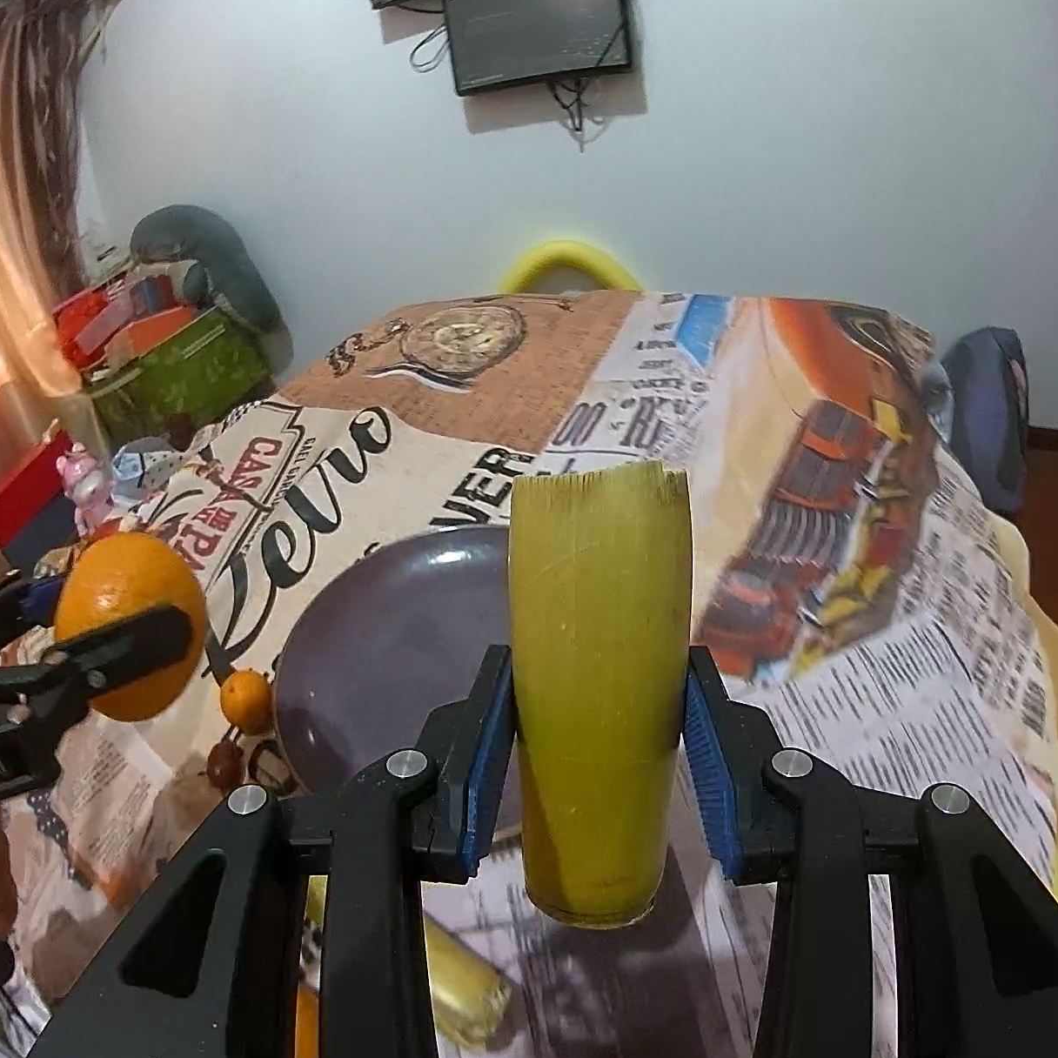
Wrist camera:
| point-to-point distance the yellow-green cylindrical fruit near (600,546)–the newspaper-print cloth near (857,606) (centimeters) | 22.6 |
| the yellow-green cylindrical fruit near (600,546) span across (centimeters) | 3.2 |
| distance from camera to the newspaper-print cloth near (857,606) (centimeters) | 26.4 |
| the yellow-green cylindrical fruit near (600,546) z-depth (centimeters) | 9.3 |
